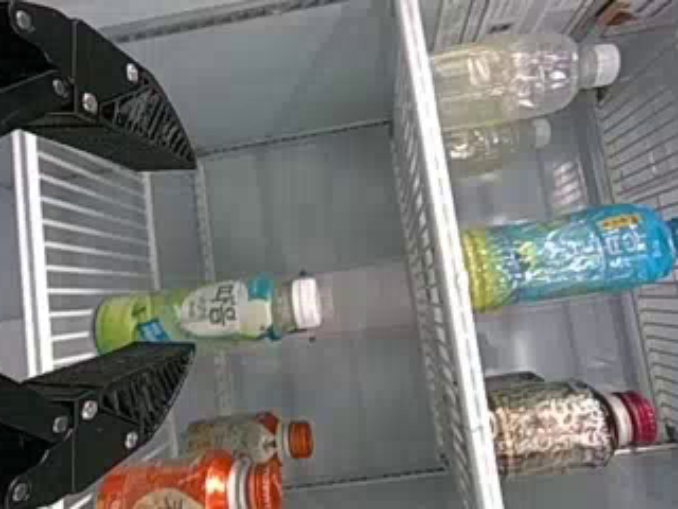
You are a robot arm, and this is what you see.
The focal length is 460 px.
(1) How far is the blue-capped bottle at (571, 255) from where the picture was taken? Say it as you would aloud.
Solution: thirty-three centimetres
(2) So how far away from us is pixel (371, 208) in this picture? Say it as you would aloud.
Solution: sixty-five centimetres
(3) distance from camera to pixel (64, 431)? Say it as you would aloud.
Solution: twelve centimetres
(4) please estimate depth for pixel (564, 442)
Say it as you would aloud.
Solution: thirty-three centimetres
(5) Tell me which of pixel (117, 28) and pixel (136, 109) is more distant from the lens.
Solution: pixel (117, 28)
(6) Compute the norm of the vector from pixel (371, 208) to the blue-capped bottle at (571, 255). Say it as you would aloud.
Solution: thirty-six centimetres
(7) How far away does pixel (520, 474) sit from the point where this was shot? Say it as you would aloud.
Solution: thirty-four centimetres
